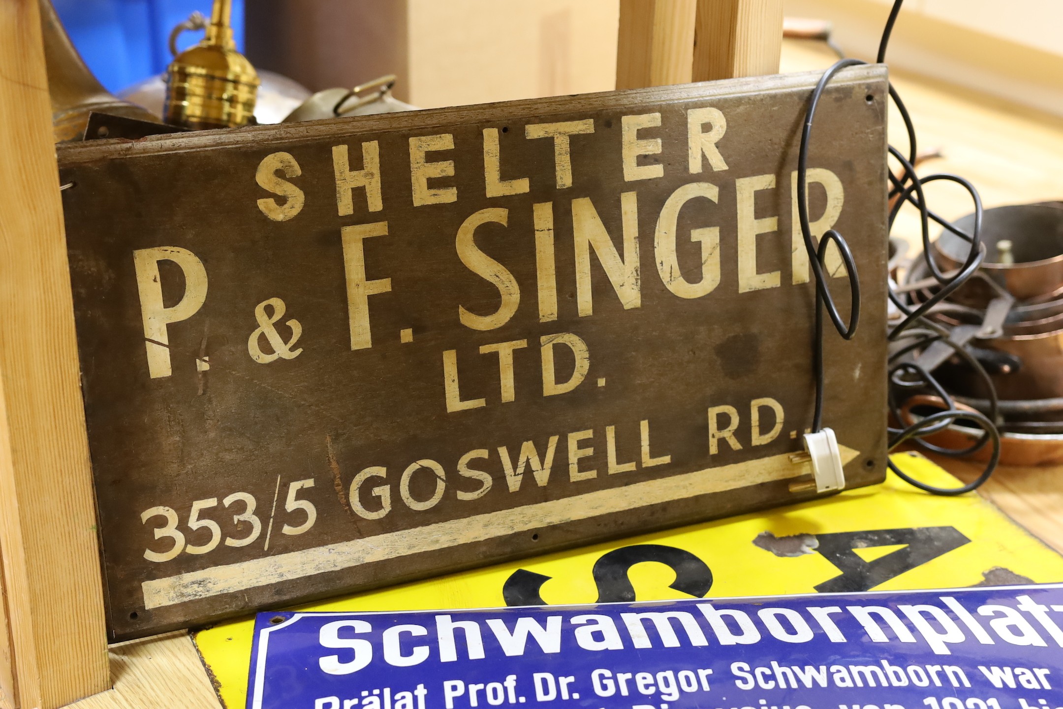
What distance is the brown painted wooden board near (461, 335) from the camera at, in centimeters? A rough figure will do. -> 118
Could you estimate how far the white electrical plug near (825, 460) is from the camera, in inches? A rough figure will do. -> 51
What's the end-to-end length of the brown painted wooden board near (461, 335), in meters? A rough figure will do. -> 0.64
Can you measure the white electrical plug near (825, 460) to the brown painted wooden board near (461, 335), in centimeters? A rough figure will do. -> 35
